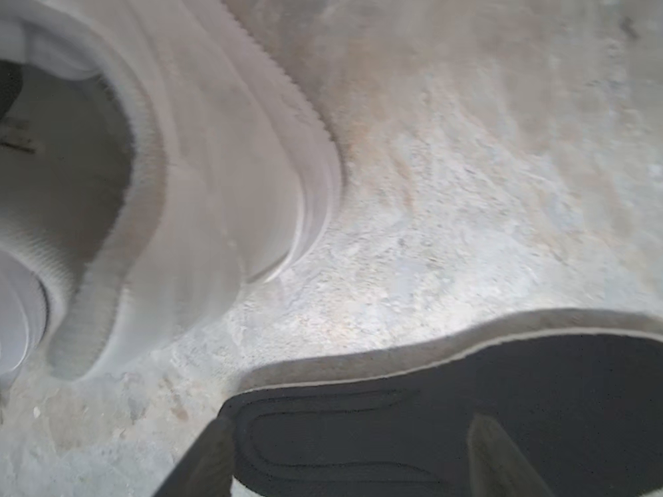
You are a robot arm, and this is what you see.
Question: quick check: the black insole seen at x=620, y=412 left or right of the tool tip
Answer: Right.

Question: How far forward until the jaws are level with the black insole (inches)?
Answer: 2.4 inches.

